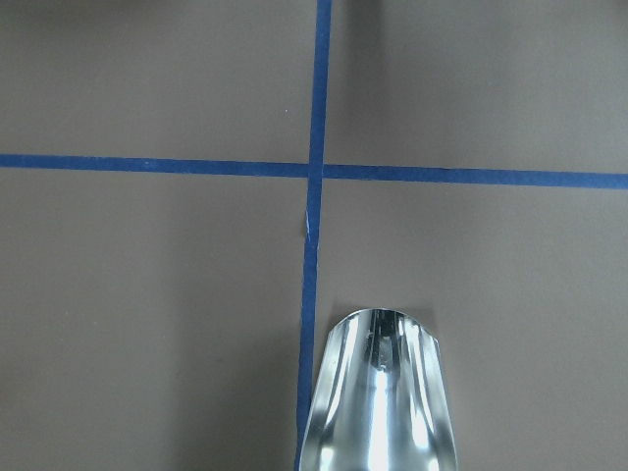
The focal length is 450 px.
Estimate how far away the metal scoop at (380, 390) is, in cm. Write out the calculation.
Physical size ≈ 8.6 cm
Edges: (315, 390), (444, 390)
Size in pixels = 444 − 315 = 129 px
Depth = focal length × physical size / size in pixels = 450 × 8.6 / 129 = 30.0 cm
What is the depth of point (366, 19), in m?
0.320
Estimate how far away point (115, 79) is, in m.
0.336
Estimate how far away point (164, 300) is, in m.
0.334
